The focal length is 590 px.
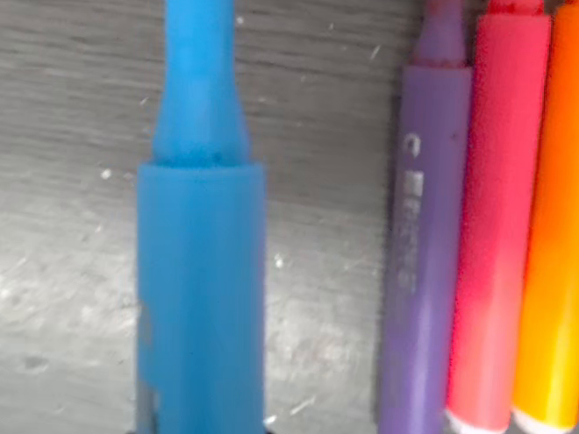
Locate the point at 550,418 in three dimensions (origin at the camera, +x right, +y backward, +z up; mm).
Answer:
(60, -157, -43)

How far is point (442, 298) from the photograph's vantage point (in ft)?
0.487

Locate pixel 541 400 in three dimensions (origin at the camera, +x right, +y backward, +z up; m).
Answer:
(0.058, -0.156, -0.039)

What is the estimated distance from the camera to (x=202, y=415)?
0.214 ft

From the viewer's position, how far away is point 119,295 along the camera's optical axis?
159 mm

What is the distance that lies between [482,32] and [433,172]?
31 millimetres

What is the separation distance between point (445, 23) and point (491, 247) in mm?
49

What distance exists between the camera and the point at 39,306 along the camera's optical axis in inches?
6.24

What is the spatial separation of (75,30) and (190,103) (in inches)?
3.54

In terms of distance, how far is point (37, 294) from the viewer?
0.157m

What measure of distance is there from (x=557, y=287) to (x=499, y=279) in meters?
0.012

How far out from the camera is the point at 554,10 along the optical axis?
135mm

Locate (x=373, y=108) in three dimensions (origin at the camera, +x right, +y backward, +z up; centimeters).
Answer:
(2.0, -14.8, 2.6)

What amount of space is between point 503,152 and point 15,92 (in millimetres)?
117

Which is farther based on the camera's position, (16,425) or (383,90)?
(16,425)

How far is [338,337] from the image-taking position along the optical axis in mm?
167

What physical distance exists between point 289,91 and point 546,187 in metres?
0.061

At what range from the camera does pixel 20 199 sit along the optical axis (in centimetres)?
14.9

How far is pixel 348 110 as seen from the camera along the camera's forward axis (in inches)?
5.82

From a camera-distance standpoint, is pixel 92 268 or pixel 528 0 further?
pixel 92 268
